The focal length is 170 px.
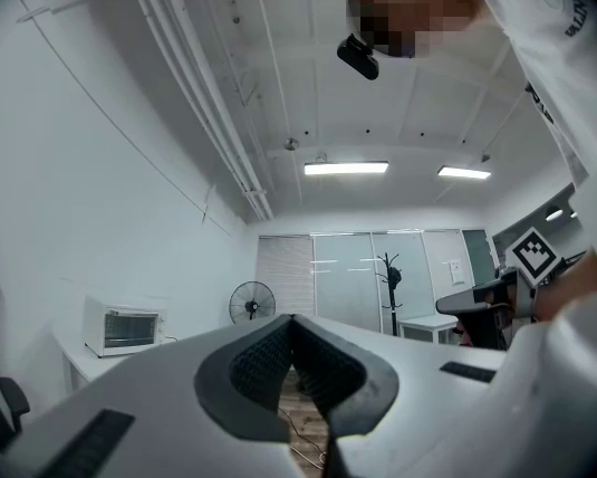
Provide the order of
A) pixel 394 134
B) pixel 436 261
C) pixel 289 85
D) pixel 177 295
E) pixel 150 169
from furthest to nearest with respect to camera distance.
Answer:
1. pixel 436 261
2. pixel 394 134
3. pixel 289 85
4. pixel 177 295
5. pixel 150 169

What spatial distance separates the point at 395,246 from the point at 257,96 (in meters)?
3.437

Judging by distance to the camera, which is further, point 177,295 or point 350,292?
point 350,292

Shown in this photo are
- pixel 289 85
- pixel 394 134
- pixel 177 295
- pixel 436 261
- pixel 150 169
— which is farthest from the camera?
pixel 436 261

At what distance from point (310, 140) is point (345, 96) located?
2.947 feet

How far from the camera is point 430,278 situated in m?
2.677

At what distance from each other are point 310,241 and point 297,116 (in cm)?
215.9

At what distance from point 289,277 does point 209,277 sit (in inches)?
54.15

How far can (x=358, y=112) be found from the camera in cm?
220.5

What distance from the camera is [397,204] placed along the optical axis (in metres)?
3.253

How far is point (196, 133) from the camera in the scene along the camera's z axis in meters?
1.708

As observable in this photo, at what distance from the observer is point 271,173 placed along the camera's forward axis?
10.813 feet

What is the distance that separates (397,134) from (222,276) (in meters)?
3.775

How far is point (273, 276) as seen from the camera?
2.942 metres

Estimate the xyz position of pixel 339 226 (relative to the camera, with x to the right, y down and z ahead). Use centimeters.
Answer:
(79.2, -24.4, 319.0)

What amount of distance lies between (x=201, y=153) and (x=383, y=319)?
370.7cm

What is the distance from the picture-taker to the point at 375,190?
339.8cm

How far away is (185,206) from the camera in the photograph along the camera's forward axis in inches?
62.52

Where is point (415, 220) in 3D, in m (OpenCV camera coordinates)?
(2.409, -0.362, 3.102)

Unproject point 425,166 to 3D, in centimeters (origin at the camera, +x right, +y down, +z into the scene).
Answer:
(272.6, -150.1, 297.4)

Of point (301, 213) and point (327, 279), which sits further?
point (301, 213)

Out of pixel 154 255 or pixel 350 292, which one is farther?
pixel 350 292

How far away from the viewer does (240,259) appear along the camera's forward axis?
2970 millimetres
